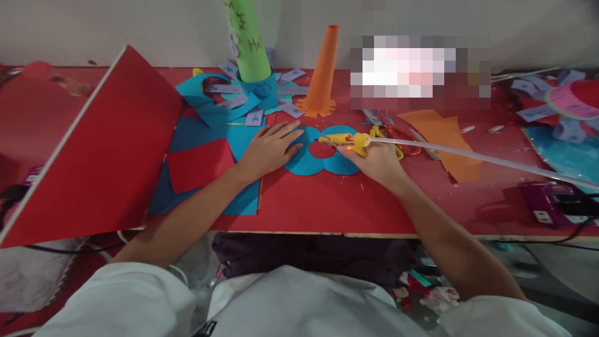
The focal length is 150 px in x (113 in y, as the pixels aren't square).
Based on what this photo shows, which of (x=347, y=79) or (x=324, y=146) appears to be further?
(x=347, y=79)

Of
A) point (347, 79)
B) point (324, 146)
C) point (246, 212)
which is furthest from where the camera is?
point (347, 79)

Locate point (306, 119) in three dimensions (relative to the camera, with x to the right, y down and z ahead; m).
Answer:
(0.018, -0.159, 0.374)

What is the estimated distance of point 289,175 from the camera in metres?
0.315

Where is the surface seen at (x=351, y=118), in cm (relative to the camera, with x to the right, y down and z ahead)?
(12.9, -16.5, 38.4)

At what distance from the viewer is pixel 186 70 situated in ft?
1.415

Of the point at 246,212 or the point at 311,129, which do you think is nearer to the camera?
the point at 246,212

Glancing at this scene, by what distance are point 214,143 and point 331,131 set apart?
0.896 ft

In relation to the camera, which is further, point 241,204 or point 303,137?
point 303,137

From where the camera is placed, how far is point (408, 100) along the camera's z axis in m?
0.604

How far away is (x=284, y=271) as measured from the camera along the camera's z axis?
313 mm

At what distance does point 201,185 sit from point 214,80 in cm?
39.3

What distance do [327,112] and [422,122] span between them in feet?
0.765

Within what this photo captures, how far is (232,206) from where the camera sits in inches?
11.63

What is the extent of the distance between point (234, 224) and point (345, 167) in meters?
0.268

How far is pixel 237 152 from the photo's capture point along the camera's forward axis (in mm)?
334

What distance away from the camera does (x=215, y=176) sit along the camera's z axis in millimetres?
311

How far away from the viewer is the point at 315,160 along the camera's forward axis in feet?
1.094

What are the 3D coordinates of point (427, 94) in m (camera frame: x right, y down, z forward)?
(0.456, -0.346, 0.562)

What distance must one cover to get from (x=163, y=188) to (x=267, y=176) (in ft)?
0.709

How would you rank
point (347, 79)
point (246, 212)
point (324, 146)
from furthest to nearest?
1. point (347, 79)
2. point (324, 146)
3. point (246, 212)

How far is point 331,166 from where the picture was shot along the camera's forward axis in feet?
1.081

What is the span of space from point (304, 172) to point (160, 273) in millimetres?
304
